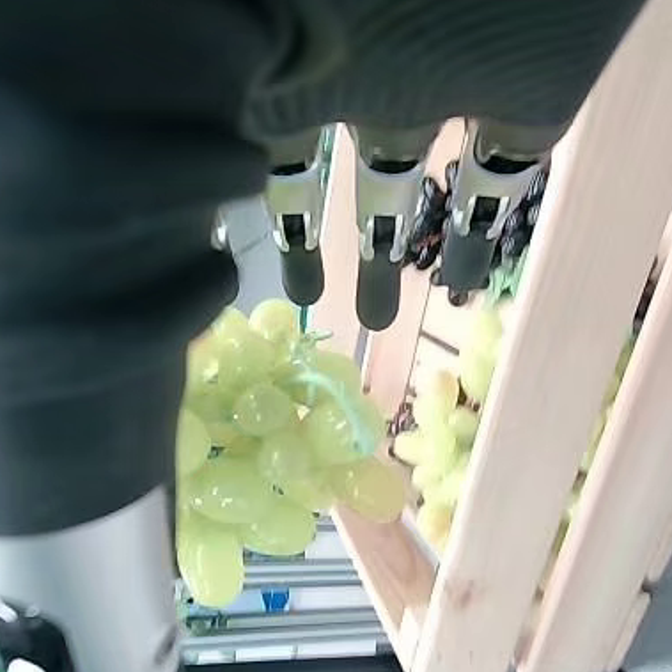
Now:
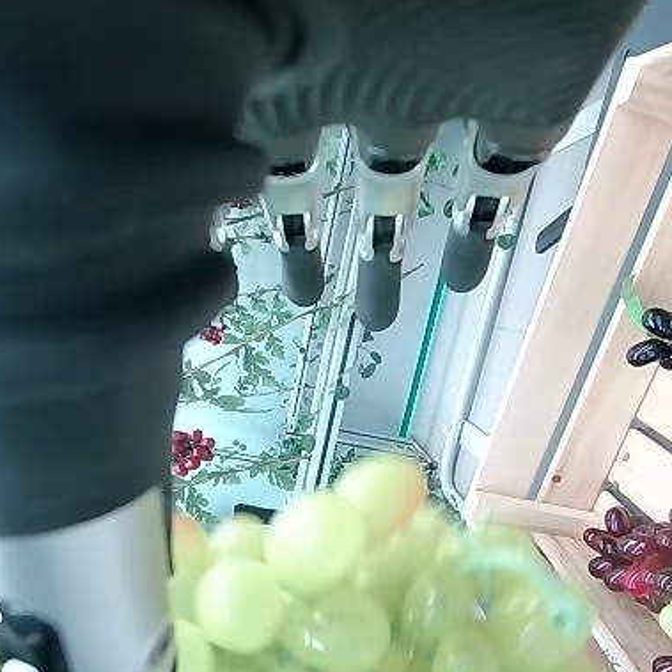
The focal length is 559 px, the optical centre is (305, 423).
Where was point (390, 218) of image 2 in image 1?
on the gripper
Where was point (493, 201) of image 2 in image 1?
on the gripper
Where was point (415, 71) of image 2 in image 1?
on the gripper
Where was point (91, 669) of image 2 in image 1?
on the gripper
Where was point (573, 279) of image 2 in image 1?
[344, 203]
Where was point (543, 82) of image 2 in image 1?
on the gripper
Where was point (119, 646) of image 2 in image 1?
on the gripper
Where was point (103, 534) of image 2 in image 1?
on the gripper
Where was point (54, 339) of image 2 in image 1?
on the gripper
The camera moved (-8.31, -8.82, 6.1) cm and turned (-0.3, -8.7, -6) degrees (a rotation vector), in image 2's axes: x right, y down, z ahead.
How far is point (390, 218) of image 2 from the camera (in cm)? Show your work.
Same point in image 1: it moves with the camera, so can't triangulate
Depth by eye ≈ 16.4 cm
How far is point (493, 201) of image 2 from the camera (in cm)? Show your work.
Same point in image 1: it moves with the camera, so can't triangulate
Depth by eye ≈ 14.7 cm
